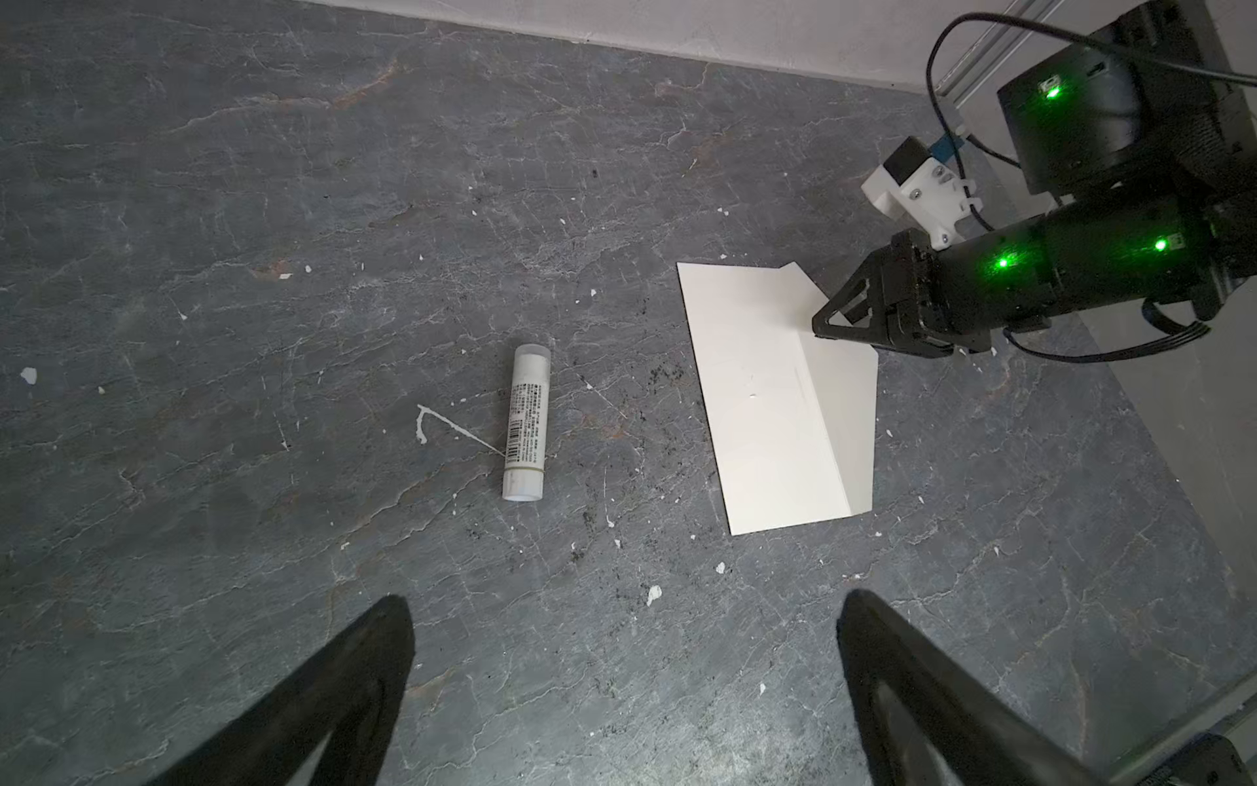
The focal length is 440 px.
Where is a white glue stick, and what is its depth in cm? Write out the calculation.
Location: (530, 380)
Opposite edges: (521, 501), (533, 343)
Size in pixels = √((533 - 521)² + (501 - 343)²) = 158 px
Real size ≈ 9.9 cm
Depth = focal length × real size / size in pixels = 440 × 9.9 / 158 = 27.6 cm
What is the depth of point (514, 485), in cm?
27.2
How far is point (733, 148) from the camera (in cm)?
48.0
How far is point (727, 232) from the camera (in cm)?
43.2
